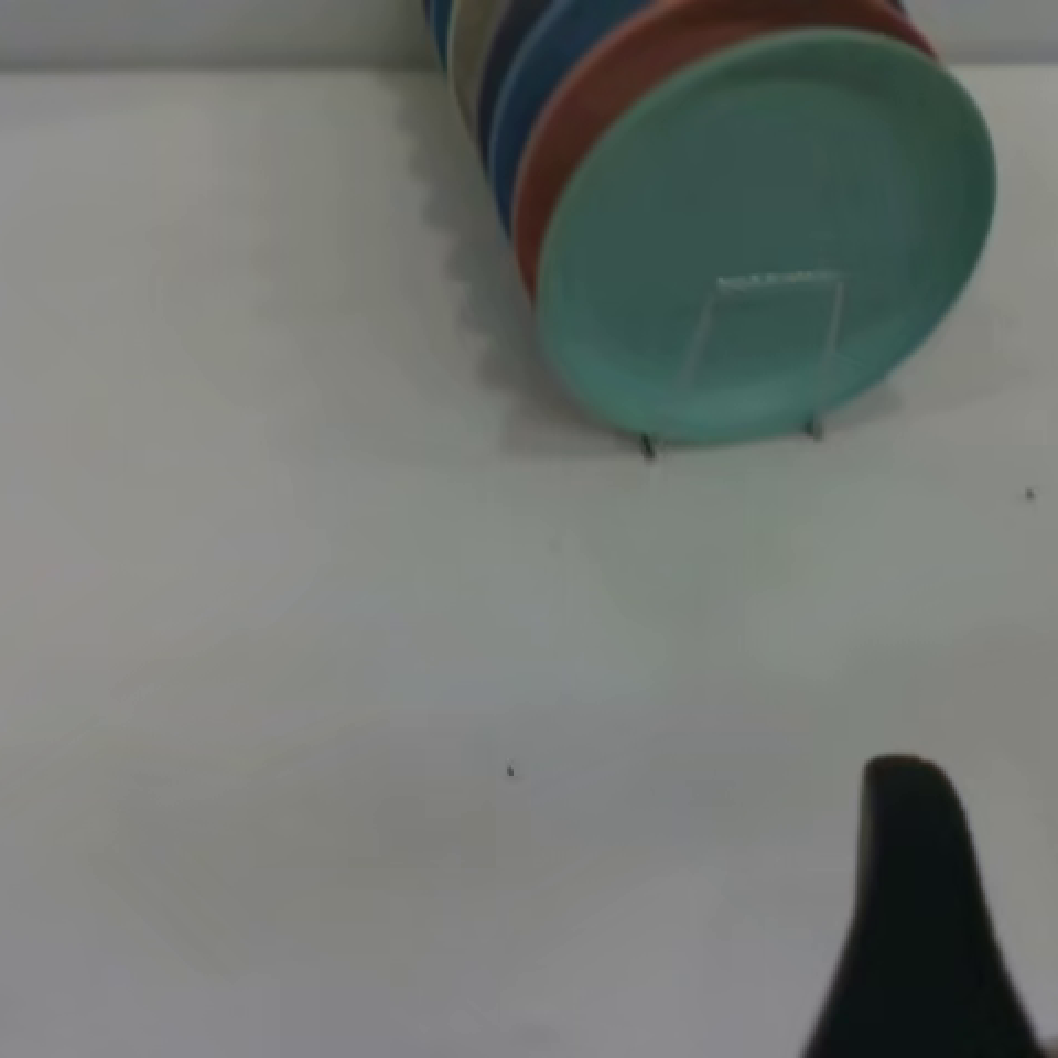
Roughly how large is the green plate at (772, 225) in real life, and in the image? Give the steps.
Actual size ≈ 19.8 cm
Edges: (553, 368), (972, 106)
Size in pixels = √((972 − 553)² + (368 − 106)²) = 494 px
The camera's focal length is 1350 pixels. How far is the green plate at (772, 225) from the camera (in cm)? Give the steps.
Distance from the camera = focal length × actual size / size in pixels = 1350 × 19.8 / 494 = 54.1 cm
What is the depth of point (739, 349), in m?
0.61
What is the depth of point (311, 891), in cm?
47.7
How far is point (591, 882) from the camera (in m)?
0.49
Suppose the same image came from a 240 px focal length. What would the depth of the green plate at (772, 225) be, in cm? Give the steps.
Distance from the camera = focal length × actual size / size in pixels = 240 × 19.8 / 494 = 9.6 cm
